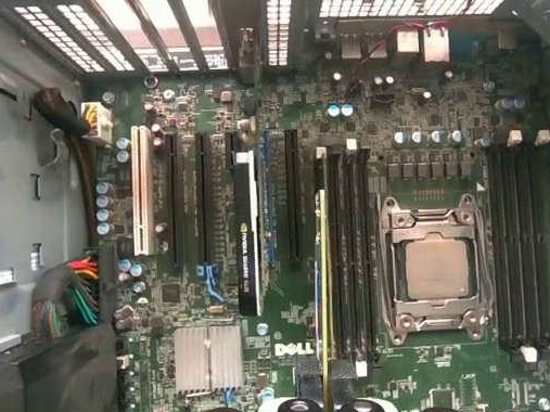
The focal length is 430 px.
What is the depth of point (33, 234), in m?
0.230
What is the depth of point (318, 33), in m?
0.280
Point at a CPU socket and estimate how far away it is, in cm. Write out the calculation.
Pixel: (434, 270)
Edge pixels: (430, 210), (438, 329)
Apparent size = √((438 − 430)² + (329 − 210)²) = 119 px
True size ≈ 8.2 cm
Depth = focal length × true size ÷ apparent size = 430 × 8.2 ÷ 119 = 29.6 cm
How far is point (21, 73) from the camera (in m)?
0.225
